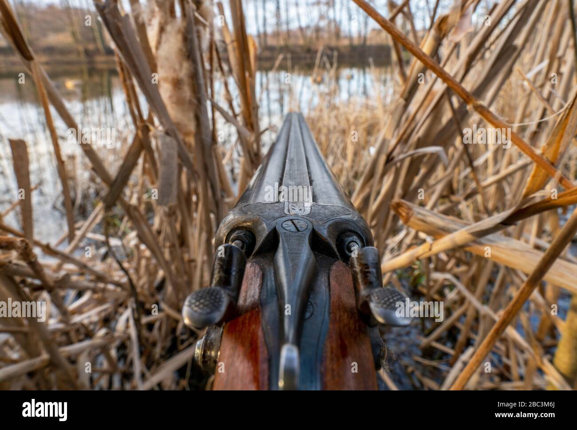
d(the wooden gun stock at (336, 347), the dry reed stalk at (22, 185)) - 352 mm
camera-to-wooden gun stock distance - 133 mm
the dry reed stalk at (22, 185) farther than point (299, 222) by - 193 mm
